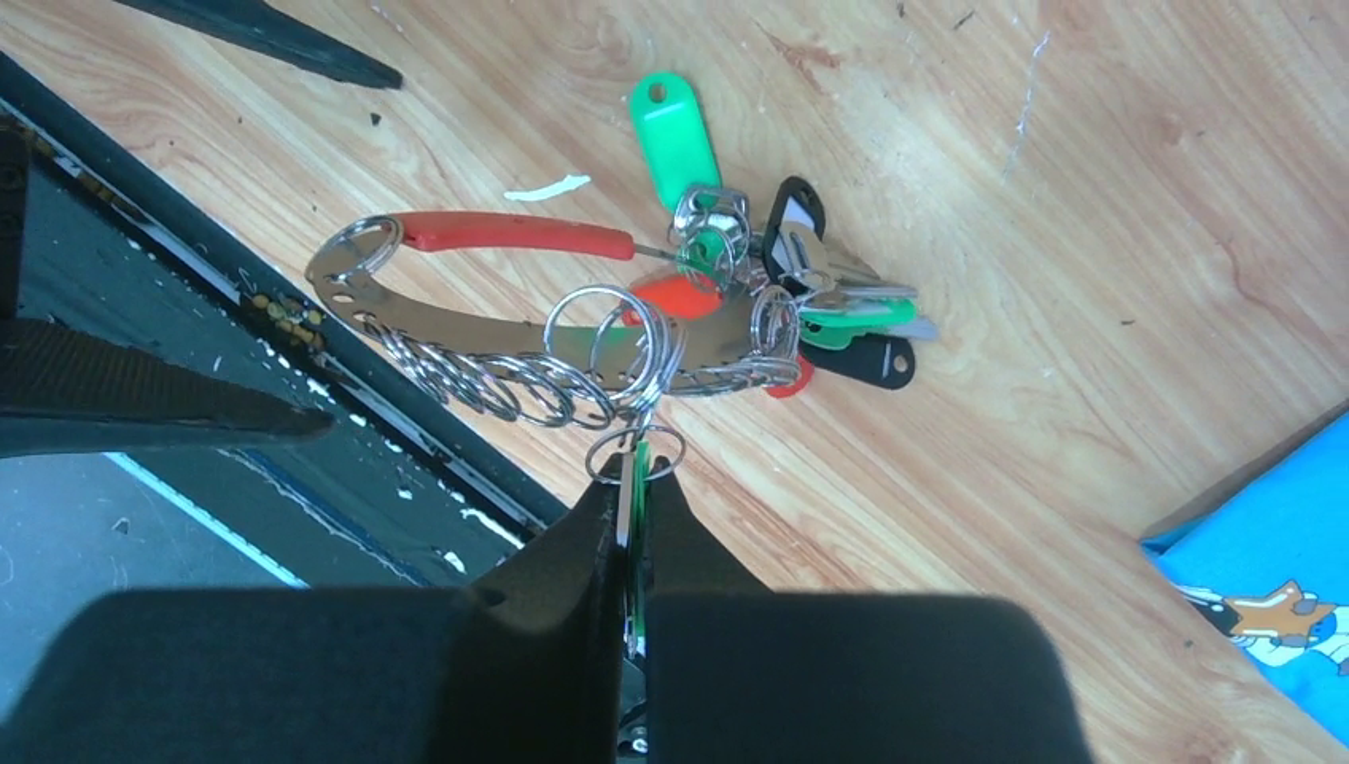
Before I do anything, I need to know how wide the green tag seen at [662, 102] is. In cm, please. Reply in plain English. The width across the green tag seen at [662, 102] works out to 2.2 centimeters.
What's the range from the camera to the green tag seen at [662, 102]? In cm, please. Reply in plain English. Looking through the camera, the green tag seen at [662, 102] is about 22.6 centimeters away.
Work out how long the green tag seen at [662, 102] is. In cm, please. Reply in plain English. The maximum extent of the green tag seen at [662, 102] is roughly 3.8 centimeters.
